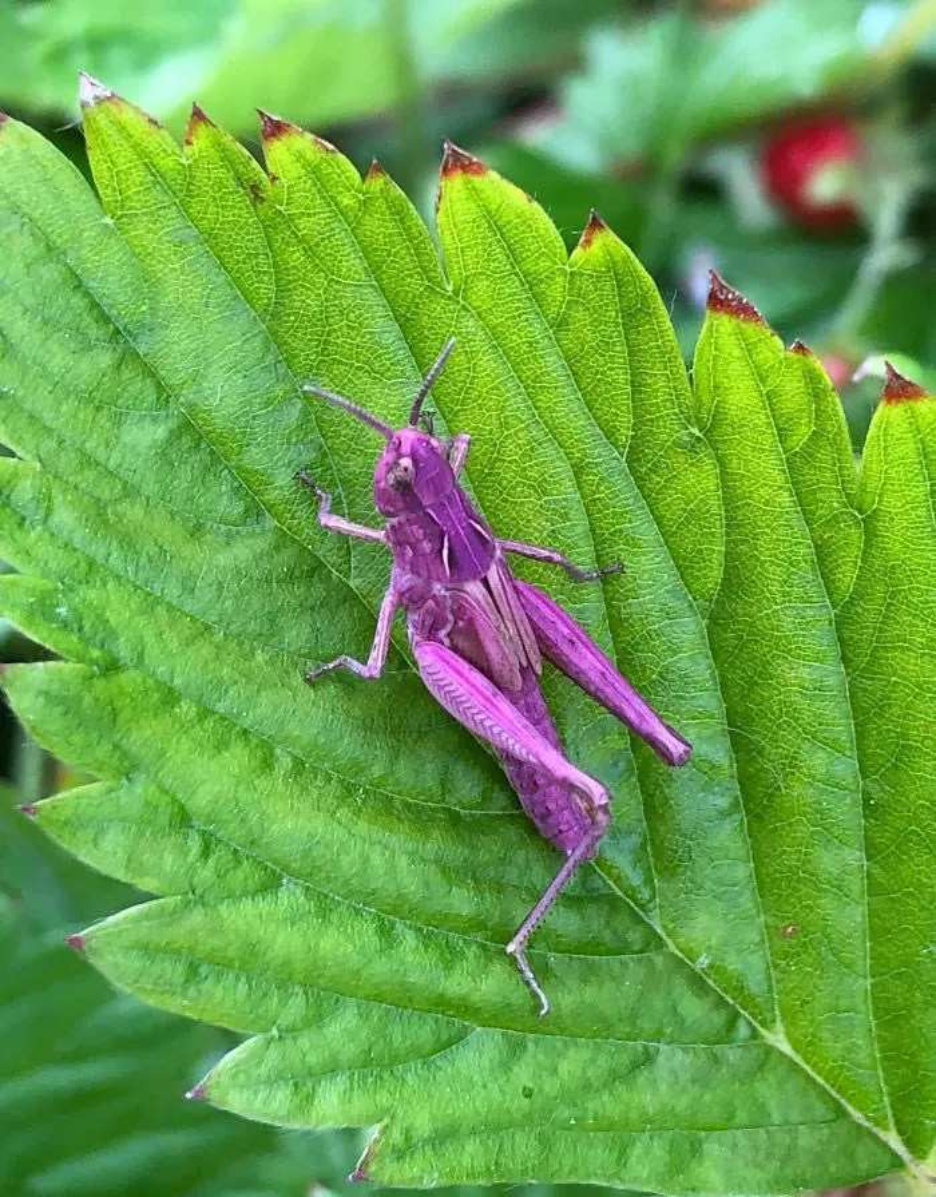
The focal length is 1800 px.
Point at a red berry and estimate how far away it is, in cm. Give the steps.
Location: (814, 170)
Endpoints: (812, 118), (816, 228)
Size in the image = √((816 - 812)² + (228 - 118)²) = 110 px
Real size ≈ 1.0 cm
Distance from the camera = focal length × real size / size in the image = 1800 × 1.0 / 110 = 16.4 cm
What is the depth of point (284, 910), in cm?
9.1
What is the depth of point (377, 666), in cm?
9.9
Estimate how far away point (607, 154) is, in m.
0.169
